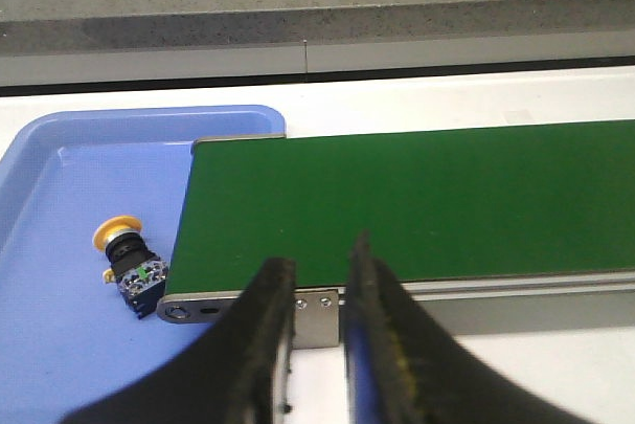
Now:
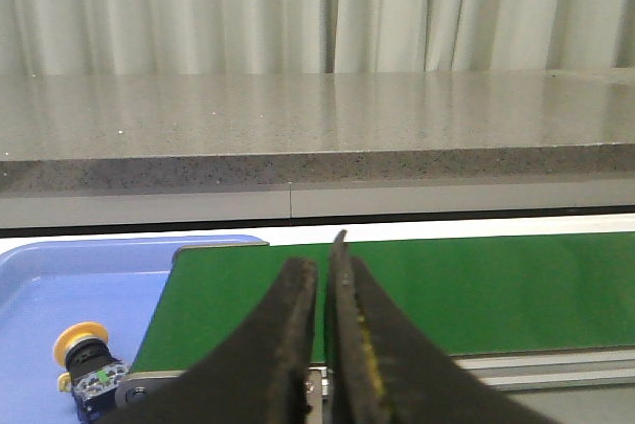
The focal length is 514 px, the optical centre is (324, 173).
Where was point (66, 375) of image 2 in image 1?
[109, 271]
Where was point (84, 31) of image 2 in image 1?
out of view
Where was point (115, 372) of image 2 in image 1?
[152, 268]
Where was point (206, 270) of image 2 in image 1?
[226, 169]
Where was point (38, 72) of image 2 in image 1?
out of view
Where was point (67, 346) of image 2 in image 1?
[105, 238]
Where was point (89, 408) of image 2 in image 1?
[135, 302]
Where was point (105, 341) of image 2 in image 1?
[140, 234]
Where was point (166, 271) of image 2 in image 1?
[186, 141]
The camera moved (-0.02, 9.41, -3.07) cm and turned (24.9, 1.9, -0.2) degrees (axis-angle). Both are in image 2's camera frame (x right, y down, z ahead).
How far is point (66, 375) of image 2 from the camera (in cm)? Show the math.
Match in image 1: (109, 271)
Lens distortion: small
Without the rotation = (109, 271) rotated by (-24.9, -1.9, 0.2) degrees = (39, 546)
Shift in y = 546 - 375 = 171 px
Pixels from centre = 546 - 173 = 373 px
Depth = (focal length * move down - pixels from centre * move ahead) / shift = (514 * 9.41 - 373 * (-3.07)) / 171 = (4836.74 - (-1145.11)) / 171 = 5981.85 / 171 = 35.0 cm
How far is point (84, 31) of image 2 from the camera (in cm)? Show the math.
Match in image 1: out of view, so can't triangulate
Depth: about 102.7 cm
